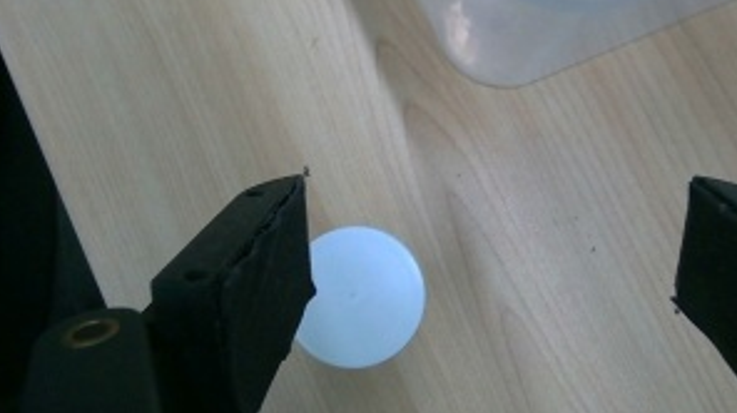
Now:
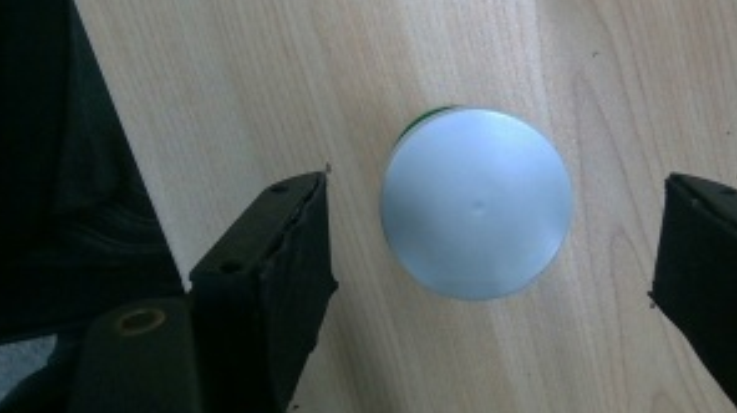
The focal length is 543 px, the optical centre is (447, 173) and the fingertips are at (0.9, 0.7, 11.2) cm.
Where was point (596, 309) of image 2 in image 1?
[499, 378]
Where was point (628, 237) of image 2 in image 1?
[515, 313]
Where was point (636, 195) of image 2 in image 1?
[514, 278]
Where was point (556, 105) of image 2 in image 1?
[436, 217]
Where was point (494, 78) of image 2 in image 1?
[384, 203]
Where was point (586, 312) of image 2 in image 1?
[491, 381]
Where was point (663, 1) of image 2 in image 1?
[503, 129]
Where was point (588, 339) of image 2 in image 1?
[498, 404]
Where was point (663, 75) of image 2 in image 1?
[515, 182]
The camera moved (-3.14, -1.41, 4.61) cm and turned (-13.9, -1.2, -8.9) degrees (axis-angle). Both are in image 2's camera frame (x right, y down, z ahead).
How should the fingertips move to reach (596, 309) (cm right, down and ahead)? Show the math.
Match in image 1: (499, 378)
Lens distortion: small
Corrected for the turn = (499, 378) rotated by (13.9, 1.2, 8.9) degrees = (486, 244)
Parallax in x = 486 − 596 = -110 px
Pixels from centre = 486 − 447 = 39 px
Depth = (focal length × move right − pixels from centre × move ahead) ÷ parallax = (543 × (-3.14) − 39 × 4.61) ÷ (-110) = (-1705.02 − 179.79) ÷ (-110) = -1884.81 ÷ (-110) = 17.1 cm
Right of the camera = (x − centre x) × depth ÷ focal length = (596 − 447) × 17.1 ÷ 543 = 4.7 cm
Down from the camera = (y − centre y) × depth ÷ focal length = (309 − 173) × 17.1 ÷ 543 = 4.3 cm
Offset = (right, down, depth) − fingertips = (4.7, 4.3, 17.1) − (0.9, 0.7, 11.2) = (3.8, 3.6, 5.9) cm
Between the fingers? no
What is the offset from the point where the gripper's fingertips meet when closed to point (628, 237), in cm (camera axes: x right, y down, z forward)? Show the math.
Match in image 1: (515, 313)
Lens distortion: small
Corrected for the turn = (515, 313) rotated by (13.9, 1.2, 8.9) degrees = (512, 188)
Parallax in x = 512 − 628 = -116 px
Pixels from centre = 512 − 447 = 65 px
Depth = (focal length × move right − pixels from centre × move ahead) ÷ parallax = (543 × (-3.14) − 65 × 4.61) ÷ (-116) = (-1705.02 − 299.65) ÷ (-116) = -2004.67 ÷ (-116) = 17.3 cm
Right of the camera = (x − centre x) × depth ÷ focal length = (628 − 447) × 17.3 ÷ 543 = 5.8 cm
Down from the camera = (y − centre y) × depth ÷ focal length = (237 − 173) × 17.3 ÷ 543 = 2.0 cm
Offset = (right, down, depth) − fingertips = (5.8, 2.0, 17.3) − (0.9, 0.7, 11.2) = (4.9, 1.3, 6.1) cm
Between the fingers? no
